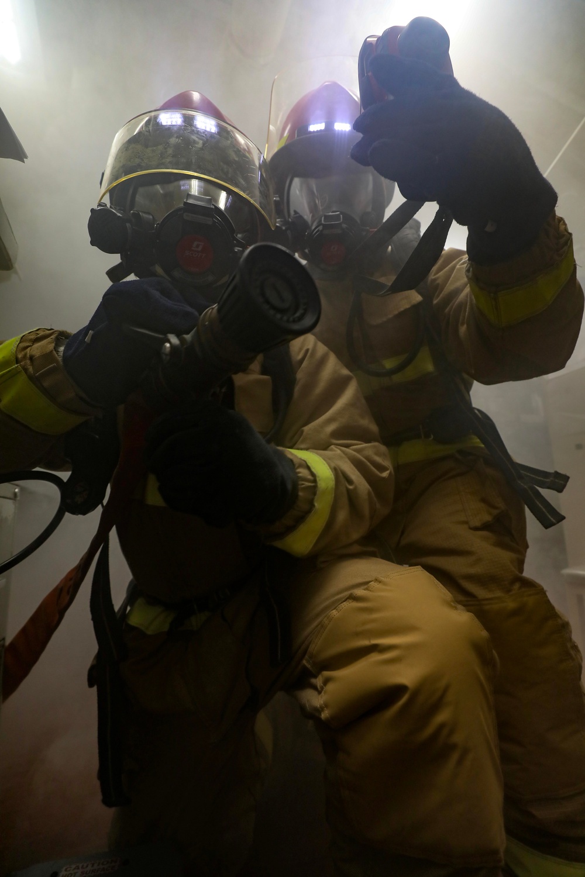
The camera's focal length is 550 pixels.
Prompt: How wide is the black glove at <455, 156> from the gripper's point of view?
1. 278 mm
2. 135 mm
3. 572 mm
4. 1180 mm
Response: 2. 135 mm

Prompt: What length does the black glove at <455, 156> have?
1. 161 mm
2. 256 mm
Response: 2. 256 mm

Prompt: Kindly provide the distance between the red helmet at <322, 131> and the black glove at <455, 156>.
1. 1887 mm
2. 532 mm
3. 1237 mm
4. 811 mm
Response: 2. 532 mm

